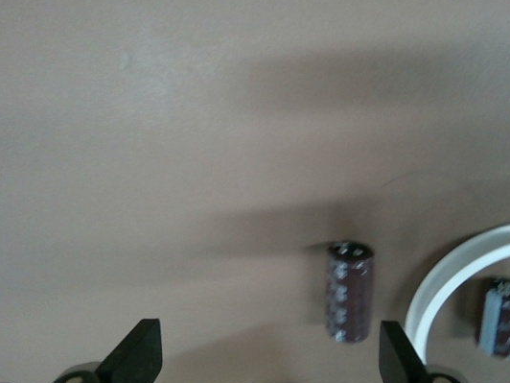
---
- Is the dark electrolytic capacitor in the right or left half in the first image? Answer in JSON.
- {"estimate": "right"}
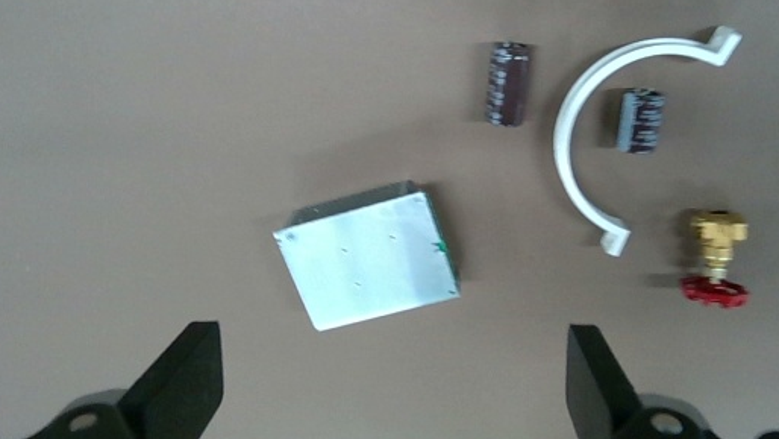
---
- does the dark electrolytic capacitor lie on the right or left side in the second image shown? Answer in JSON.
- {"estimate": "right"}
